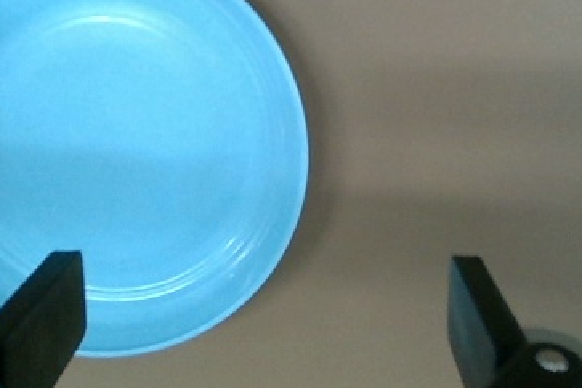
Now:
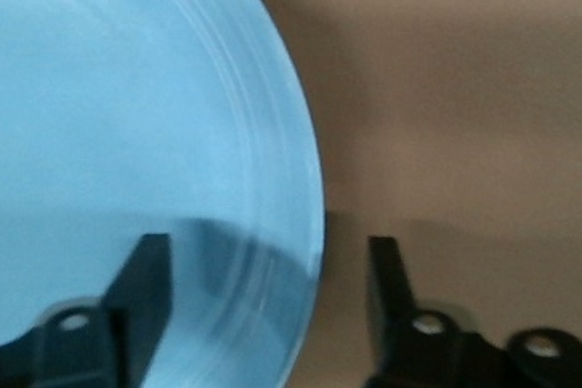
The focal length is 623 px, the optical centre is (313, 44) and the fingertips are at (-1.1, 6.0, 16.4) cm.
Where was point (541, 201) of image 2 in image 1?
[441, 175]
